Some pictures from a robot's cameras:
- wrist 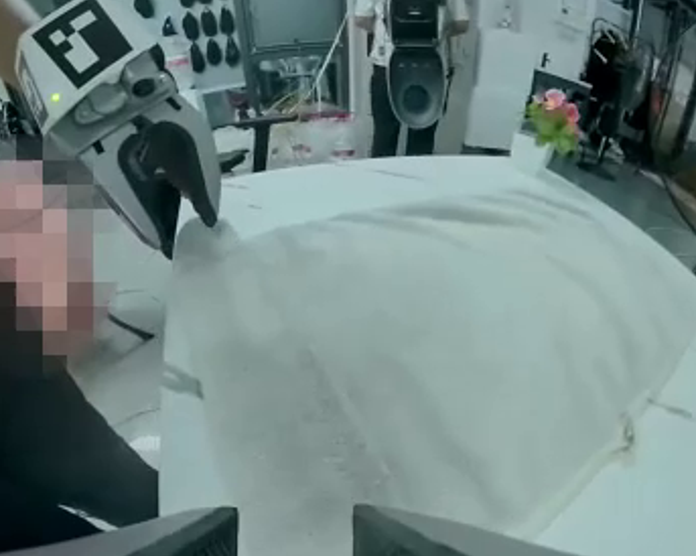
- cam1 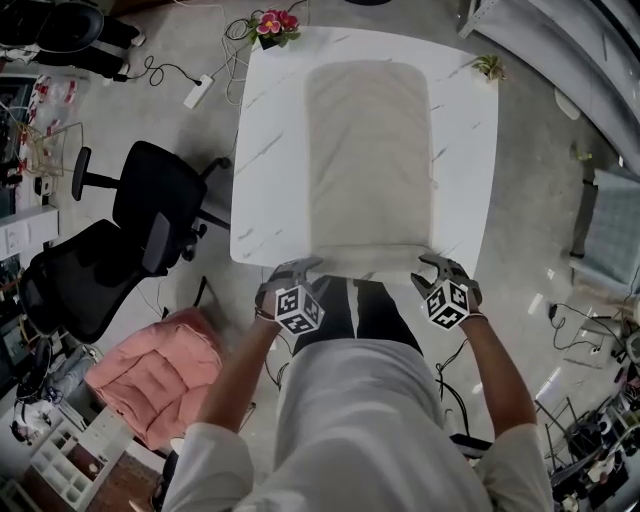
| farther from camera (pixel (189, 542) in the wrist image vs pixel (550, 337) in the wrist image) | pixel (550, 337) in the wrist image |
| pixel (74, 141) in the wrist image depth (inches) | 6.8 |
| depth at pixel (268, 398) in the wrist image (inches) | 6.6 |
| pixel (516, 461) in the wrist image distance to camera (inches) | 5.5 |
